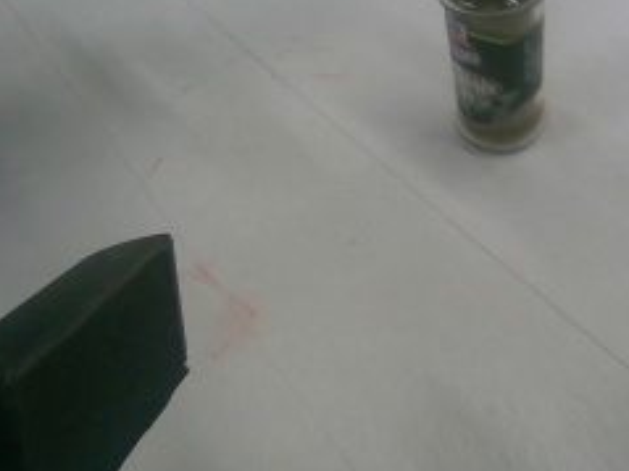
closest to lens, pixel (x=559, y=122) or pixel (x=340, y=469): pixel (x=340, y=469)
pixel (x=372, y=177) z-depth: 26.3 cm
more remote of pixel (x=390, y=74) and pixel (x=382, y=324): pixel (x=390, y=74)
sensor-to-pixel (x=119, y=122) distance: 33.7 cm
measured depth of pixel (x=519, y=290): 21.1 cm
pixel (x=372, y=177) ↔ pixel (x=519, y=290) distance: 8.7 cm
